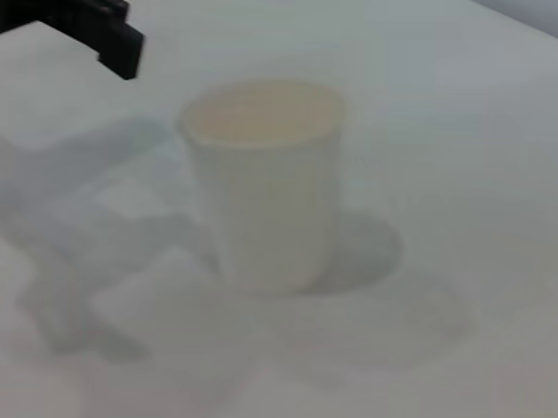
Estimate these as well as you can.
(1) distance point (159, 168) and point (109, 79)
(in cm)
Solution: Around 13.5 cm.
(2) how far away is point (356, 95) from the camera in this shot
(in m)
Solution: Point (356, 95) sits about 0.557 m away.
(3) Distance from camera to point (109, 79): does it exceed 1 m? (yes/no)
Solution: No.
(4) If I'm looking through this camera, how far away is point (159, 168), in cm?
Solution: Roughly 49.1 cm.
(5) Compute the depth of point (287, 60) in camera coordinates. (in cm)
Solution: Roughly 61.3 cm.
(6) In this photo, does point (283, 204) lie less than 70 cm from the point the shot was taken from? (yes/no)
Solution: Yes.
